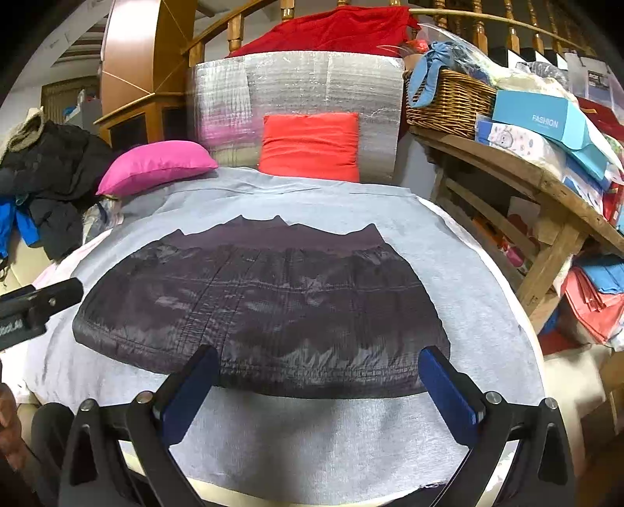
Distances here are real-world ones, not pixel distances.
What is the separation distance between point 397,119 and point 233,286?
105.8 cm

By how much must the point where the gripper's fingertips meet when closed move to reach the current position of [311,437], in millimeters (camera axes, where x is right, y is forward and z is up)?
(-6, 81, -138)

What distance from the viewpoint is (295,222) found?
1.822 ft

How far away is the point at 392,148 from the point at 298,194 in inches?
24.61

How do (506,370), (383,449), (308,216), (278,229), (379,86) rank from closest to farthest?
(383,449)
(506,370)
(278,229)
(308,216)
(379,86)

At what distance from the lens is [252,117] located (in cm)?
94.3

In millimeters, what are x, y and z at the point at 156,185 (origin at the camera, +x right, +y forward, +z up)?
(-546, 650, 298)

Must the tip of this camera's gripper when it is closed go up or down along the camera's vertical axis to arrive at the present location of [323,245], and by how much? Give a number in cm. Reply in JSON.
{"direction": "up", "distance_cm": 8.7}

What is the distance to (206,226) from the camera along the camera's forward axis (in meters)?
0.552

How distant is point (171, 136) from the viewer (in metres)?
0.861

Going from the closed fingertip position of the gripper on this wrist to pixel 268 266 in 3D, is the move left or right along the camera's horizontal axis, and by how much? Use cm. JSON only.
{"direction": "left", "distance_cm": 7.0}

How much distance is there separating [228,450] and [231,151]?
1.244m

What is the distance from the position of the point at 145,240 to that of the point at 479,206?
111.4cm

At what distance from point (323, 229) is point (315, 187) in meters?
0.288

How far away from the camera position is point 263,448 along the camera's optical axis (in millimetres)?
196

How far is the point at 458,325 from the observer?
32.6 cm

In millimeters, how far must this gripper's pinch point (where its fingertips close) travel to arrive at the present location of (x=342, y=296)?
173

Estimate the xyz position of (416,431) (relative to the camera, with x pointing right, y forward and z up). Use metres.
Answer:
(0.114, 0.211, -0.180)

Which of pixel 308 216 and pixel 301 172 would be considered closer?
pixel 308 216

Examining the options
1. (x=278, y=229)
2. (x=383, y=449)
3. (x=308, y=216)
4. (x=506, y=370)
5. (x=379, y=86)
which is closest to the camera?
(x=383, y=449)

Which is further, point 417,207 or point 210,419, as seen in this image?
point 417,207

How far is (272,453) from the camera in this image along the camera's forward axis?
193 millimetres

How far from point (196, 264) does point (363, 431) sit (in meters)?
0.325

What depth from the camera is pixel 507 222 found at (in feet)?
1.948

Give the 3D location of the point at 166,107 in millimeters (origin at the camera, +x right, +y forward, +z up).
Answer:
(-686, 744, 758)

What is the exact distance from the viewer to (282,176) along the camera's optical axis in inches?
34.09

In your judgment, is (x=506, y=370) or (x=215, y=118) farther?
(x=215, y=118)
